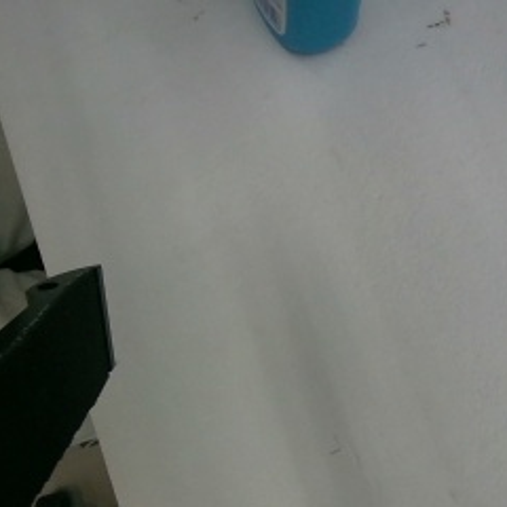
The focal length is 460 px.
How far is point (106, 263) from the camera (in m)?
0.230
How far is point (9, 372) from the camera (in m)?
0.065
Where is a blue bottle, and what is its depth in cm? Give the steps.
Pixel: (309, 24)
Endpoints: (269, 27), (353, 27)
Size in the image = 353 - 269 = 84 px
True size ~ 4.3 cm
Depth = focal length * true size / size in the image = 460 * 4.3 / 84 = 23.5 cm
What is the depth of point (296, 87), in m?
0.243
